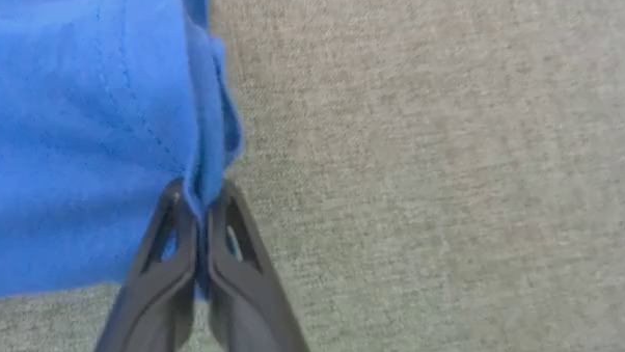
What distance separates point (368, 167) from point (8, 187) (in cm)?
9.1

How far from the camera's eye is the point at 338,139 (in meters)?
0.14

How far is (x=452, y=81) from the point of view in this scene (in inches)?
6.02

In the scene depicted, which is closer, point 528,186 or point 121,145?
point 121,145

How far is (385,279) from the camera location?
0.455 ft

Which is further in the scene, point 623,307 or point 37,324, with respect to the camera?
point 623,307

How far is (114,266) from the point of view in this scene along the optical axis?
119 millimetres

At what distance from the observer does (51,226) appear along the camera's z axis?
114 millimetres

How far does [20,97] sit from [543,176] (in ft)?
0.45

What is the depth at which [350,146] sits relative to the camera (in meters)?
0.14

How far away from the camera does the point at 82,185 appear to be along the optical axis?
11.4 centimetres

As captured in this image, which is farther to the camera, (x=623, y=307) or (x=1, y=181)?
(x=623, y=307)

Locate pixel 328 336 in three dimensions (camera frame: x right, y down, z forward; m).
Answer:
(0.003, 0.039, 0.133)

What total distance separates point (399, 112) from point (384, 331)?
57mm

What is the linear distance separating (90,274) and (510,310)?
4.17 inches

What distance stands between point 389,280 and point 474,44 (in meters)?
0.07

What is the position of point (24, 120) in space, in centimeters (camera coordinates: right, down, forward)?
(-6.7, -1.2, 10.9)

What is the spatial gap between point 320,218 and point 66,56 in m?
0.07

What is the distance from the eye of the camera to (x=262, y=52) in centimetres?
14.1

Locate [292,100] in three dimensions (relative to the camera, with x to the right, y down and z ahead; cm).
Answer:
(-0.6, -2.1, 14.0)

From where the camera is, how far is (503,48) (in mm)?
159

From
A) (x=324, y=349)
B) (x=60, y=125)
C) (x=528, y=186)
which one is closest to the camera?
(x=60, y=125)

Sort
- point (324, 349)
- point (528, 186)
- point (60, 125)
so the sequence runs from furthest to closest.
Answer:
point (528, 186), point (324, 349), point (60, 125)
